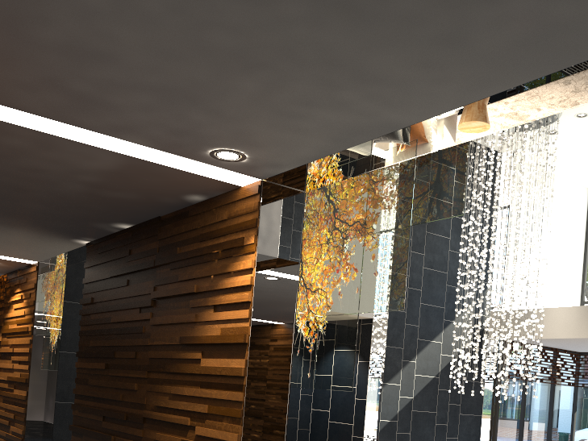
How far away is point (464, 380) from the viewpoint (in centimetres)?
1126

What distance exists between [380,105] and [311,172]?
94 cm

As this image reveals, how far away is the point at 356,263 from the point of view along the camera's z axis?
515 cm

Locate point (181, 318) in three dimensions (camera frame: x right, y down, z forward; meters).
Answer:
(-0.73, 0.63, 4.50)

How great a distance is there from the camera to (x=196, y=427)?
409 centimetres

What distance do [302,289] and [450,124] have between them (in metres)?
2.73

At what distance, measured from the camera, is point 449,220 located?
1149 centimetres

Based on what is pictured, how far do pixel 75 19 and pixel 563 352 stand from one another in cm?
1210

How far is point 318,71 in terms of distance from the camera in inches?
108

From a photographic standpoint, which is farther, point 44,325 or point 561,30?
point 44,325

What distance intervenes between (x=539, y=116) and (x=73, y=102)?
1951mm

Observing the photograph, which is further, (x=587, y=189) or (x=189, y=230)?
(x=587, y=189)

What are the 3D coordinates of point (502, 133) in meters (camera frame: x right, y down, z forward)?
(3.08, -1.23, 11.02)

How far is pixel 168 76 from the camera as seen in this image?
2.87 meters

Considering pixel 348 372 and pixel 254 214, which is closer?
pixel 254 214

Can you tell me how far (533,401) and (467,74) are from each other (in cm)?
1090

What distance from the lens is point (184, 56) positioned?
8.87 feet

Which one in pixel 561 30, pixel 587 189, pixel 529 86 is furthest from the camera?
pixel 587 189

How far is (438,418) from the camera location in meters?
10.8

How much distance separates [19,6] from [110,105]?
0.77 meters

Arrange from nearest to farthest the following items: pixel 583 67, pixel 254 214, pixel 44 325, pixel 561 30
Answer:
pixel 561 30 < pixel 583 67 < pixel 254 214 < pixel 44 325

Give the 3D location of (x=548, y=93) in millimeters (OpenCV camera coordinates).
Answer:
(937, -451, 2785)

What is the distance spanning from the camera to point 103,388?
544 cm
